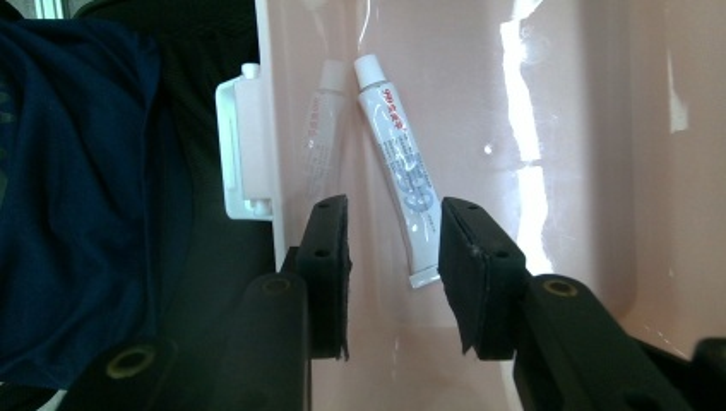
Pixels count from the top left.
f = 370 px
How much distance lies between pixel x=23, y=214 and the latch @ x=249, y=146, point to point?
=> 259 millimetres
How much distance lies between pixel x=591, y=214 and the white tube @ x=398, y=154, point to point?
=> 111 millimetres
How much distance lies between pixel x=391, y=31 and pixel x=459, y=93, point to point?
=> 54 millimetres
